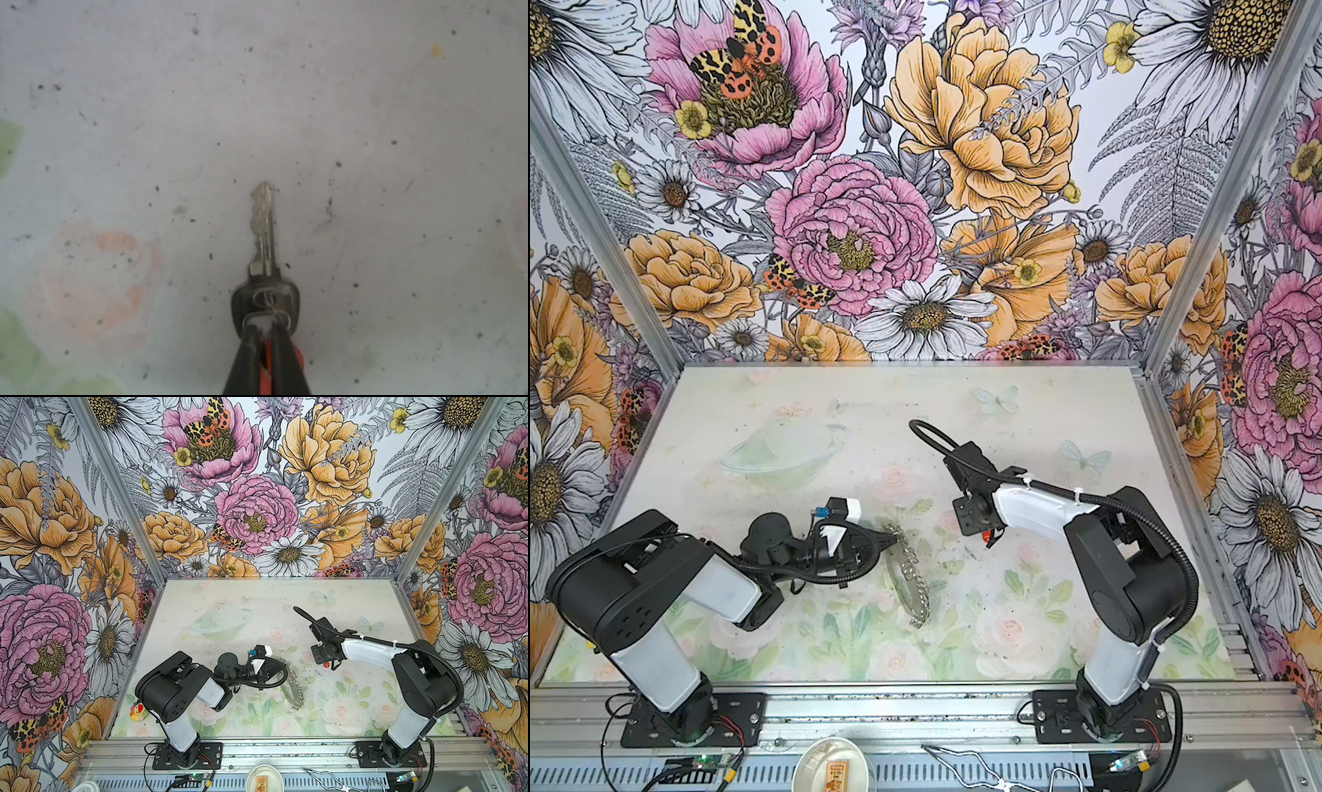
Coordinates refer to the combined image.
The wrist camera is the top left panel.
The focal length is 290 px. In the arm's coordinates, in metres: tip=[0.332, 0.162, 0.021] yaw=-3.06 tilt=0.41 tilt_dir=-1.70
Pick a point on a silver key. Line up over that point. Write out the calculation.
Silver key: at (264, 230)
Where the gripper would land: (258, 319)
Gap right in the image ≈ 0.002 m
Gap up in the image ≈ 0.031 m
Image right, in the arm's axes = (cos(yaw), sin(yaw)) = (cos(-3.06), sin(-3.06)) = (-0.997, -0.082)
Image up, in the arm's axes = (-sin(yaw), cos(yaw)) = (0.082, -0.997)
Move = gap right * image right + gap up * image up = 0.002 * (-0.997, -0.082) + 0.031 * (0.082, -0.997) = (0.001, -0.031) m
Target = tip + move = (0.332, 0.162) + (0.001, -0.031) = (0.333, 0.131) m
Distance to move = sqrt(0.001^2 + (-0.031)^2) = 0.031 m
Lined up before the move (within 0.02 m)? 0.031 >= 0.02, so no
